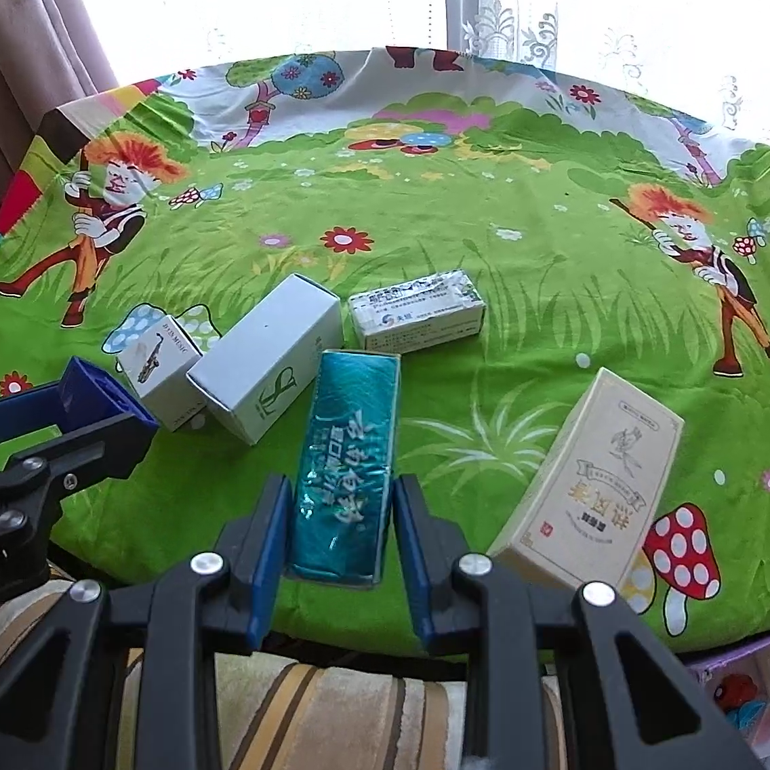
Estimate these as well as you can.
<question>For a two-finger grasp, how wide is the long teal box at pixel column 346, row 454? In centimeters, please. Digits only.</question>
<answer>2.6</answer>
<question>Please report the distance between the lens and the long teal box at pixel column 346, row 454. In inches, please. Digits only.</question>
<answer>4.5</answer>
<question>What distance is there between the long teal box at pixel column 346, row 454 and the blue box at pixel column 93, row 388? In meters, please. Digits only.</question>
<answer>0.102</answer>
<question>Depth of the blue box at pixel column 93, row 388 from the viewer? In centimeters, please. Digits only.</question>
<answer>14.0</answer>
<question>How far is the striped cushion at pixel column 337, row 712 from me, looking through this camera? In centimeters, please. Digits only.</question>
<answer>11.1</answer>
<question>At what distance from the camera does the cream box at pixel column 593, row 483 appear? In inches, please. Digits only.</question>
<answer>5.4</answer>
